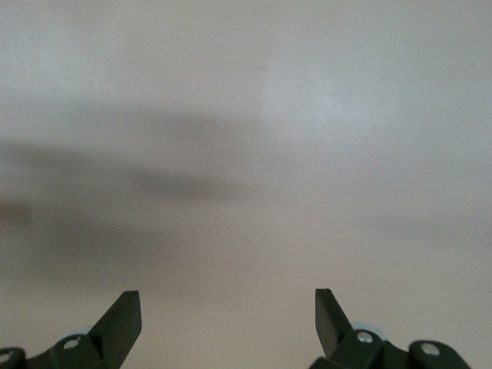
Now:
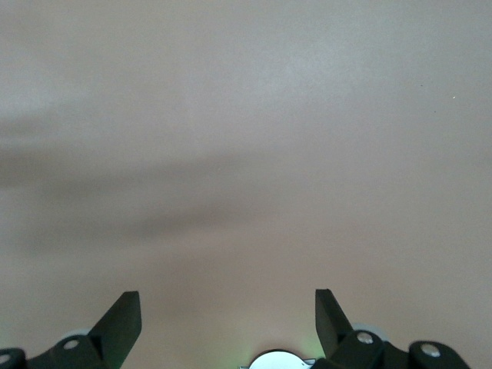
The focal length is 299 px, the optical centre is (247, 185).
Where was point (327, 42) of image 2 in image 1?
[447, 151]
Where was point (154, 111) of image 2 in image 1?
[205, 160]
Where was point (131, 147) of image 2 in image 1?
[160, 194]
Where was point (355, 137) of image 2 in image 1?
[434, 267]
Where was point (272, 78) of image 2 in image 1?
[366, 170]
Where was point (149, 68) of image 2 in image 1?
[218, 107]
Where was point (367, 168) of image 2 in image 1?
[433, 304]
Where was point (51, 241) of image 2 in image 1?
[16, 270]
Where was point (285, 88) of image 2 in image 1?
[376, 187]
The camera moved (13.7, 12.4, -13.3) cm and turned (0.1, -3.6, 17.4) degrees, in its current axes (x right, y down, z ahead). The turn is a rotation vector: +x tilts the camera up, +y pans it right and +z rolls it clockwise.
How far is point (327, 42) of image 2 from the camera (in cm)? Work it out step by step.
In image 1: (447, 151)
Lens distortion: small
Corrected for the turn = (447, 151) rotated by (-0.1, 3.6, -17.4) degrees = (455, 86)
Shift in x = 455 − 327 = 128 px
Pixels from centre = 455 − 247 = 208 px
Depth = (focal length × move right − pixels from centre × move ahead) ÷ shift = (299 × 13.7 − 208 × (-13.3)) ÷ 128 = (4096.3 − (-2766.4)) ÷ 128 = 6862.7 ÷ 128 = 53.6 cm
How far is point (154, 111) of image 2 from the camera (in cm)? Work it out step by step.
In image 1: (205, 160)
Lens distortion: small
Corrected for the turn = (205, 160) rotated by (-0.1, 3.6, -17.4) degrees = (218, 171)
Shift in x = 218 − 154 = 64 px
Pixels from centre = 218 − 247 = -29 px
Depth = (focal length × move right − pixels from centre × move ahead) ÷ shift = (299 × 13.7 − (-29) × (-13.3)) ÷ 64 = (4096.3 − 385.7) ÷ 64 = 3710.6 ÷ 64 = 58.0 cm
